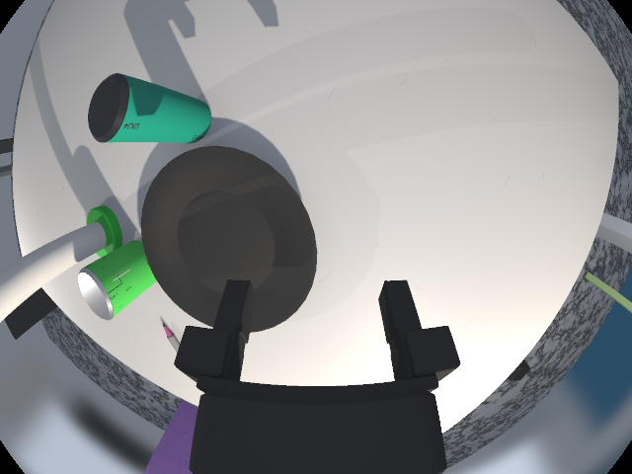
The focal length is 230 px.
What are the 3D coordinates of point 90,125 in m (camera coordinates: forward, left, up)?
(0.102, 0.169, 0.083)

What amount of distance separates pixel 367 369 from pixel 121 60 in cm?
62.1

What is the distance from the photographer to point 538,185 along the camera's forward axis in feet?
0.697

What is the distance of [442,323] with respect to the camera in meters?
0.287

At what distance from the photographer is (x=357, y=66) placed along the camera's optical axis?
0.196 m

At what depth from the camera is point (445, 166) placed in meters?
0.222

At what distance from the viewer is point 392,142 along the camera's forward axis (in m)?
0.220

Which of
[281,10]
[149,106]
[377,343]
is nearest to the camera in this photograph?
[149,106]

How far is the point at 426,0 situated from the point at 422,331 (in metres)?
0.344

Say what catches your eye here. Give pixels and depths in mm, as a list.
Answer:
- can (145, 113): 122 mm
- plate (228, 234): 261 mm

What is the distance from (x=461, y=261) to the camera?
25.5cm

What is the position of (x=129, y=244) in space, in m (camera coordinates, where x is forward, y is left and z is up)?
(0.259, 0.265, -0.011)

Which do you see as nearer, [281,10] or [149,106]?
[149,106]

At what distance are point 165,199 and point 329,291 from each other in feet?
0.763

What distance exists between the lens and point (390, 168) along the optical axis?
229 millimetres

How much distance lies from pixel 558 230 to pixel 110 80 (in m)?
0.556

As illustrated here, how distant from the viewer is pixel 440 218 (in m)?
0.241

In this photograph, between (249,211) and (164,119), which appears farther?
(249,211)
